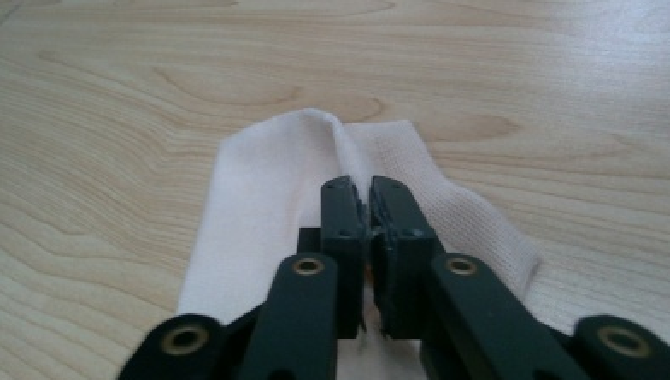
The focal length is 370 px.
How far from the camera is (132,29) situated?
0.238 metres

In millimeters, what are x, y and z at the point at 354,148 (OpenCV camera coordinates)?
(7, -14, 126)

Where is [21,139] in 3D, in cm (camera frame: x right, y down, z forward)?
(-18.0, -2.9, 21.1)

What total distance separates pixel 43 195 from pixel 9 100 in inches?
4.10

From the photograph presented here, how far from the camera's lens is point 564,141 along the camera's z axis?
125 millimetres

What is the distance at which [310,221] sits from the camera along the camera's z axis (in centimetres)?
11.3

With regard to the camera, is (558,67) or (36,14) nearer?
(558,67)

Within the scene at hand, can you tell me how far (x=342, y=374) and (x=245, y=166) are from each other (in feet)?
0.271

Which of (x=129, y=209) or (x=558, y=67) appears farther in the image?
(x=129, y=209)

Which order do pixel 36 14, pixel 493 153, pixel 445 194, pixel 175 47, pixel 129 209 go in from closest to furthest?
pixel 445 194, pixel 493 153, pixel 129 209, pixel 175 47, pixel 36 14

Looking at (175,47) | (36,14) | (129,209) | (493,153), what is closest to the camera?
(493,153)

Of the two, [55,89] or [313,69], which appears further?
[55,89]

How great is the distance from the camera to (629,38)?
0.137 m

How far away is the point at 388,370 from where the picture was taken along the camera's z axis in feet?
0.290

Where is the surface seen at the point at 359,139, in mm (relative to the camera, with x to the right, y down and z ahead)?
(9, -19, 138)

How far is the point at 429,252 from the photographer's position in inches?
2.85

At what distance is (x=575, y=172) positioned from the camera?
0.390ft

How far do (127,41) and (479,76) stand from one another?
0.212 m

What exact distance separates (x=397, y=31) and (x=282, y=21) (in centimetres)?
6.6

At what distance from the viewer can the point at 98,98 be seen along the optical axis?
0.210 meters

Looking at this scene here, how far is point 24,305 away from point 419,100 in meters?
0.182

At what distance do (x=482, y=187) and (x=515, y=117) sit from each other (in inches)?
1.23

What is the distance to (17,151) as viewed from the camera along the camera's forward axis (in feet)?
0.676
